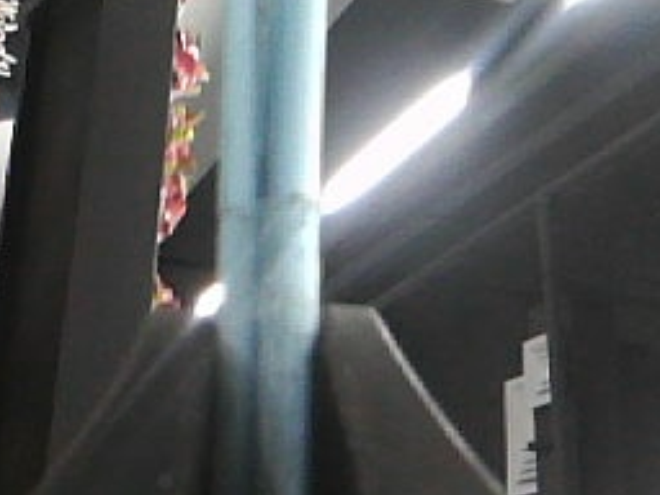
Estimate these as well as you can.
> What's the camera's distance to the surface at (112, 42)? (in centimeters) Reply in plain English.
The surface at (112, 42) lies at roughly 154.3 cm from the camera.
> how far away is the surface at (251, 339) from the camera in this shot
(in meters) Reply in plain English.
In this image, the depth of the surface at (251, 339) is roughly 0.108 m.
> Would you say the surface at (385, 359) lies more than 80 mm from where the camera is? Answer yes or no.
yes
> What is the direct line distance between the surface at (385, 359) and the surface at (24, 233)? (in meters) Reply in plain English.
The distance separating the surface at (385, 359) and the surface at (24, 233) is roughly 1.968 m.
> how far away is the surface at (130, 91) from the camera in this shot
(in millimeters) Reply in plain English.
From the lens, the surface at (130, 91) is about 1550 mm away.
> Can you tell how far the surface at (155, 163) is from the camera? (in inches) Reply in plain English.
The estimated depth of the surface at (155, 163) from the camera is 59.5 in.
